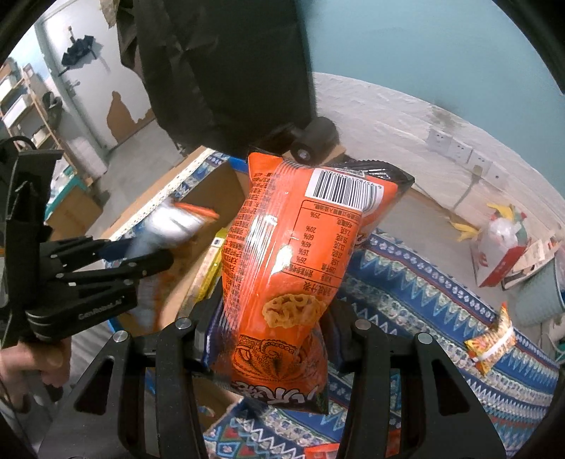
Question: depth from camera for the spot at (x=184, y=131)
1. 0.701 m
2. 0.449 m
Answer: 1

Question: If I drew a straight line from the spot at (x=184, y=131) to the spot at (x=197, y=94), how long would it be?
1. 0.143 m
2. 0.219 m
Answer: 2

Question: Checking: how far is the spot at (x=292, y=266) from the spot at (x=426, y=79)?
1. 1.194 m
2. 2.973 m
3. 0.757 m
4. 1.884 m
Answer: 3

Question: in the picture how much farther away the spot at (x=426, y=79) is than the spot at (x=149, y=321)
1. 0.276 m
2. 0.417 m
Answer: 1

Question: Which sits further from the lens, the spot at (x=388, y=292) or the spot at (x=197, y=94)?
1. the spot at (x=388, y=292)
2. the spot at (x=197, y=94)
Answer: 2

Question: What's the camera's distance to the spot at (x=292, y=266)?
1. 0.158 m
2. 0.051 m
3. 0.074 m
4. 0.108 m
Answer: 3

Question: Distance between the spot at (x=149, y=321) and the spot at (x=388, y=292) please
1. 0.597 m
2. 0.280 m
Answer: 2

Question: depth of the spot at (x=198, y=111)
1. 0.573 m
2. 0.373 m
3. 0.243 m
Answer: 1

